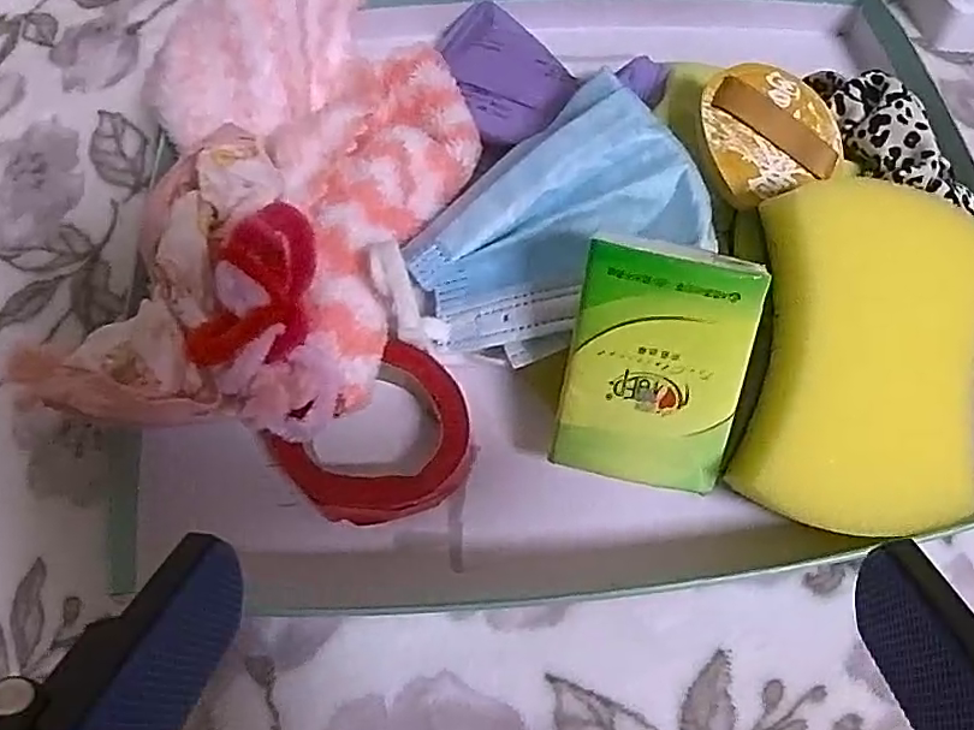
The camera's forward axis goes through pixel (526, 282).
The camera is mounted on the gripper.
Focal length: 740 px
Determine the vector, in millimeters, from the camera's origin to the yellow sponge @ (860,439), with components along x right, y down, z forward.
85, 31, 184
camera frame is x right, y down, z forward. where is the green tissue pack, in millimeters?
32, -1, 186
